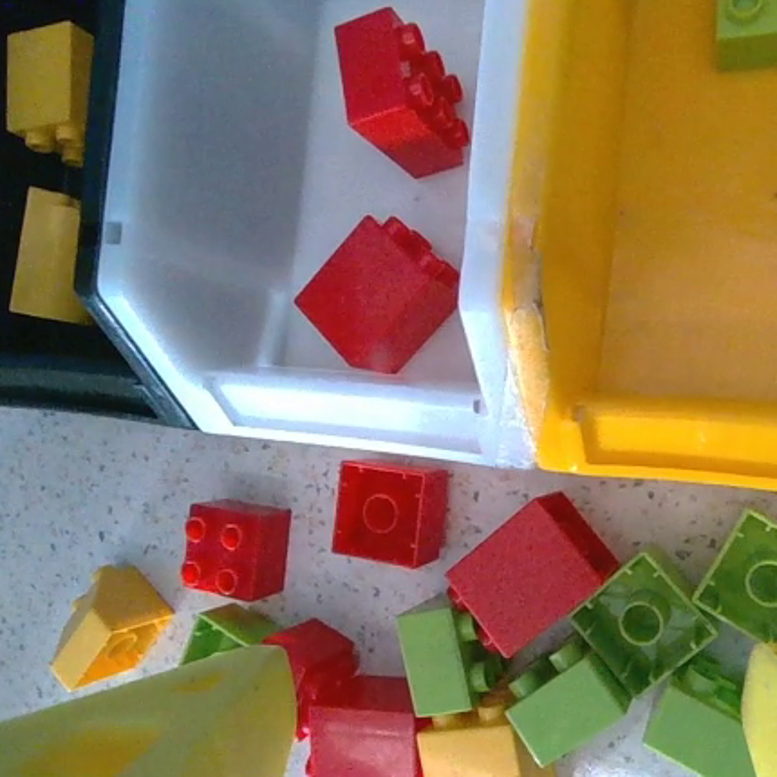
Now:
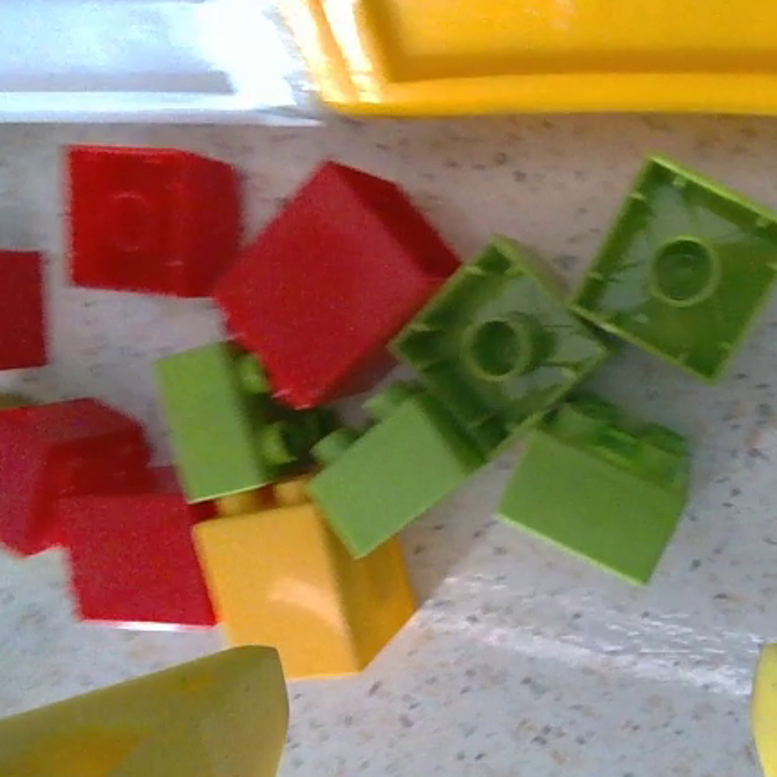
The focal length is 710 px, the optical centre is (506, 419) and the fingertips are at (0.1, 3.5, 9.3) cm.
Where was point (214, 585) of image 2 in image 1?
out of view
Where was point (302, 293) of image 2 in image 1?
[511, 578]
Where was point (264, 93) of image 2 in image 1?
[501, 456]
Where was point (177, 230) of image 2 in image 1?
[415, 523]
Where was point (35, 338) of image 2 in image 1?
[280, 572]
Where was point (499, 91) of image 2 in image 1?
[656, 473]
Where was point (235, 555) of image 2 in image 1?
[446, 760]
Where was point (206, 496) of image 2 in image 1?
[429, 713]
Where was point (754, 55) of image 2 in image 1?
out of view
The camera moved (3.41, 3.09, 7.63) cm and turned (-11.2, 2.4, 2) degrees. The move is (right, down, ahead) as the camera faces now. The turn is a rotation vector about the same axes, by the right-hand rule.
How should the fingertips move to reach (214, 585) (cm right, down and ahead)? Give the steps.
In image 1: out of view, so can't triangulate
Depth by eye ≈ 15.5 cm
Right of the camera = (x - centre x) × depth / focal length = (214 - 506) × 15.5 / 710 = -6.4 cm
Down from the camera = (y - centre y) × depth / focal length = (585 - 419) × 15.5 / 710 = 3.6 cm
Offset = (right, down, depth) - fingertips = (-6.4, 3.6, 15.5) - (0.1, 3.5, 9.3) = (-6.5, 0.1, 6.2) cm
Would closing now pinch that exact spot? no
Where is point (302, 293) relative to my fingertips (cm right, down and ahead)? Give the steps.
In image 1: (511, 578)
Lens distortion: small
With the camera's turn undone = (511, 578) rotated by (11.2, -2.4, -2) degrees = (484, 437)
Parallax in x = 484 - 302 = 182 px
Pixels from centre = 484 - 506 = -22 px
Depth = (focal length × move right - pixels from centre × move ahead) / parallax = (710 × 3.41 - (-22) × 7.63) / 182 = (2421.1 - (-167.86)) / 182 = 2588.96 / 182 = 14.2 cm
Right of the camera = (x - centre x) × depth / focal length = (302 - 506) × 14.2 / 710 = -4.1 cm
Down from the camera = (y - centre y) × depth / focal length = (293 - 419) × 14.2 / 710 = -2.5 cm
Offset = (right, down, depth) - fingertips = (-4.1, -2.5, 14.2) - (0.1, 3.5, 9.3) = (-4.2, -6.0, 4.9) cm
Would closing now pinch that exact spot? no
